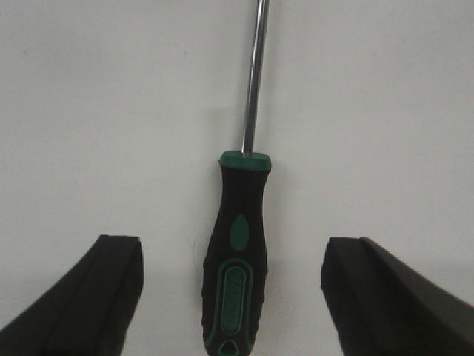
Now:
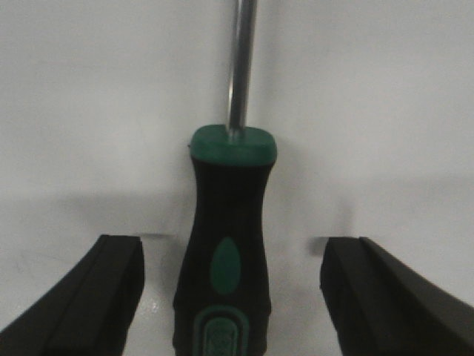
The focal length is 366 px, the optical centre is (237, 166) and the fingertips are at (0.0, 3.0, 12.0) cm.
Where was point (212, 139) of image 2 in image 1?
[233, 155]
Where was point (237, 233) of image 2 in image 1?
[247, 212]
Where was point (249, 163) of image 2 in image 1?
[254, 168]
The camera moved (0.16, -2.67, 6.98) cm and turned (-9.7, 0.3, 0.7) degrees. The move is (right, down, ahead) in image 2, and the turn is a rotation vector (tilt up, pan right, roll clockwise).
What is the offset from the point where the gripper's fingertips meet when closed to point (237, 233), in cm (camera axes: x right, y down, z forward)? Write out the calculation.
Same point in image 1: (247, 212)
Lens distortion: small
With the camera's turn undone = (247, 212) rotated by (9.7, -0.3, -0.7) degrees = (245, 150)
Shift in y = 150 - 233 = -83 px
Pixels from centre = 150 - 166 = -16 px
Depth = (focal length * move down - pixels from centre * move ahead) / shift = (366 * (-2.67) - (-16) * 6.98) / (-83) = (-977.22 - (-111.68)) / (-83) = -865.54 / (-83) = 10.4 cm
Right of the camera = (x - centre x) * depth / focal length = (237 - 237) * 10.4 / 366 = 0.0 cm
Down from the camera = (y - centre y) * depth / focal length = (233 - 166) * 10.4 / 366 = 1.9 cm
Offset = (right, down, depth) - fingertips = (0.0, 1.9, 10.4) - (0.0, 3.0, 12.0) = (0.0, -1.1, -1.6) cm
Between the fingers? maybe
